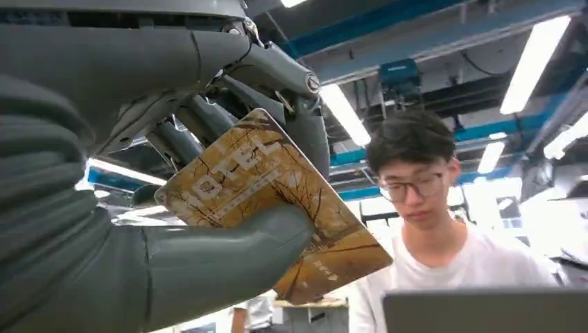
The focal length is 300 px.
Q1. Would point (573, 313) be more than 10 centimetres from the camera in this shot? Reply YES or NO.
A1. YES

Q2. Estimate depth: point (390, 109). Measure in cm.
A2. Roughly 213.6 centimetres from the viewpoint.

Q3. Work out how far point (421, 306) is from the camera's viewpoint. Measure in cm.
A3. Somewhere near 18.8 centimetres.

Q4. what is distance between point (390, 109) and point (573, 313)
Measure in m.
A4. Around 2.106 metres.

